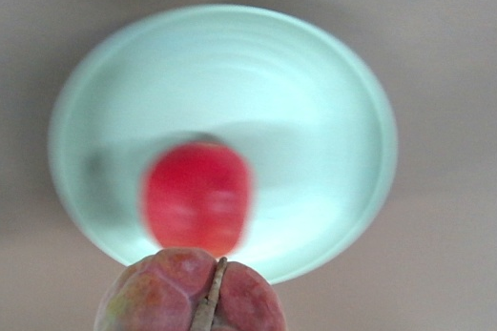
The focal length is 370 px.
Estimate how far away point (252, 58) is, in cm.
21.9
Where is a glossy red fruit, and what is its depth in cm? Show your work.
Pixel: (196, 188)
Edges: (144, 186), (248, 205)
Size in pixels = √((248 − 144)² + (205 − 186)²) = 106 px
Physical size ≈ 7.1 cm
Depth = focal length × physical size ÷ size in pixels = 370 × 7.1 ÷ 106 = 24.8 cm
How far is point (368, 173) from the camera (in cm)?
26.2
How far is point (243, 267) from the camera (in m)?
0.147
